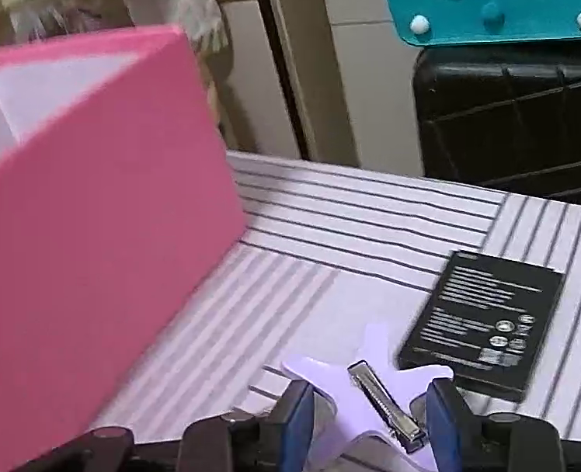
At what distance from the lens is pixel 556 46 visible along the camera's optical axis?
706 mm

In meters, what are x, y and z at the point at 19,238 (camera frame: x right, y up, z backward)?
(-0.094, 0.000, -0.185)

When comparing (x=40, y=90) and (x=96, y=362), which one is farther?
(x=40, y=90)

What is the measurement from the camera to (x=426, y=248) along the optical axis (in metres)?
0.261

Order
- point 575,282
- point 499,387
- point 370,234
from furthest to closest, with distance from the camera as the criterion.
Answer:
point 370,234, point 575,282, point 499,387

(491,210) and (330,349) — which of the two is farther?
(491,210)

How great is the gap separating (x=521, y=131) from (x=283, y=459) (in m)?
0.741

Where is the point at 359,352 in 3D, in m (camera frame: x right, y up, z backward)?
(0.026, -0.045, -0.221)

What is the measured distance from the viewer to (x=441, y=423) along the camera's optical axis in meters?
0.106

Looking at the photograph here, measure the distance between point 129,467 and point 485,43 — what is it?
780 millimetres

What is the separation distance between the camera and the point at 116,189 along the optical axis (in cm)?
22.1

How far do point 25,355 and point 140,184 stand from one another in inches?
3.24

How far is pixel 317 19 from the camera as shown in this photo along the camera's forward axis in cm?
106.9

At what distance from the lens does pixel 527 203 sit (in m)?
0.268

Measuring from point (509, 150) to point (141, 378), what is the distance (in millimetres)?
665

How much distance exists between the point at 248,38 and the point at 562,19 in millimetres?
764

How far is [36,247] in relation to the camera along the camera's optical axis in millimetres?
193

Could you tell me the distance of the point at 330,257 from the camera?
273 millimetres

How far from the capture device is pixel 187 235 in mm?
263

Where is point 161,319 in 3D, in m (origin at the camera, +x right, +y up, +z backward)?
(-0.059, -0.037, -0.255)

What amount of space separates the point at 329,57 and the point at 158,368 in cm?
98.1

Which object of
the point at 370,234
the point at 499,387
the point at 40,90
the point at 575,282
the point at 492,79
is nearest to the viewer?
the point at 499,387

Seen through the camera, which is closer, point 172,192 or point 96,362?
point 96,362
